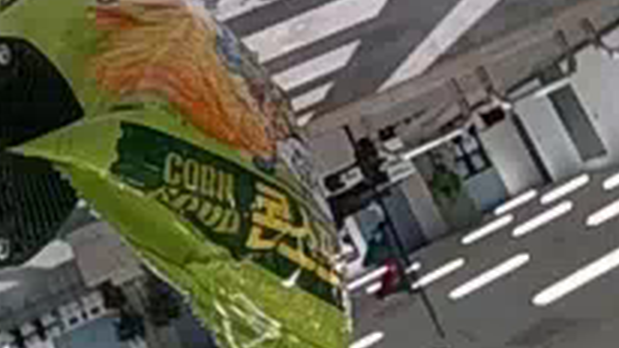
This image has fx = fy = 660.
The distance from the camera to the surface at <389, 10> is 3917 mm.
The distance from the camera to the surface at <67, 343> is 13512 mm.
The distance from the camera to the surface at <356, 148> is 7000 mm.
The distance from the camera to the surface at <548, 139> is 13556 mm.
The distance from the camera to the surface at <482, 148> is 14274 mm.
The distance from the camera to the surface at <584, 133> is 12932 mm.
